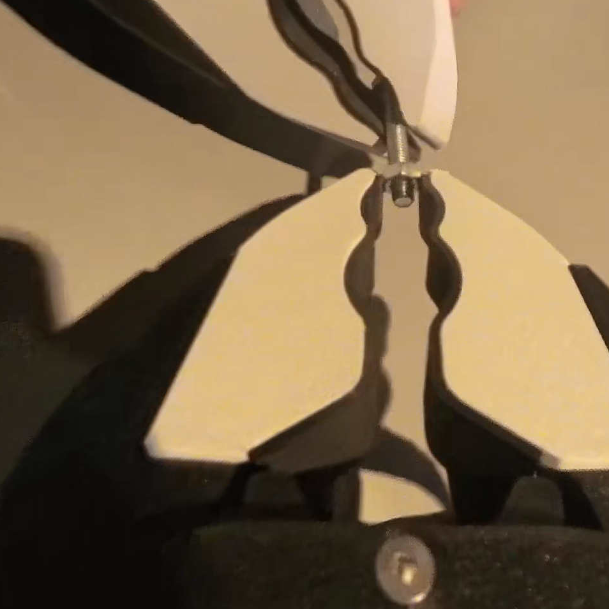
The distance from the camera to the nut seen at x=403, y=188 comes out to 13.0 cm.
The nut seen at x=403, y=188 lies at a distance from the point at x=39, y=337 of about 10.0 cm.
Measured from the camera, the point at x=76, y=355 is 15.2 cm away.
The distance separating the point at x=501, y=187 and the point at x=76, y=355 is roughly 16.7 cm.
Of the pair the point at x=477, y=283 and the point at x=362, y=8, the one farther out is the point at x=362, y=8.
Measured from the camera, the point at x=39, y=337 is 15.0 cm away.
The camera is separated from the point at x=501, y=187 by 21.0 cm.
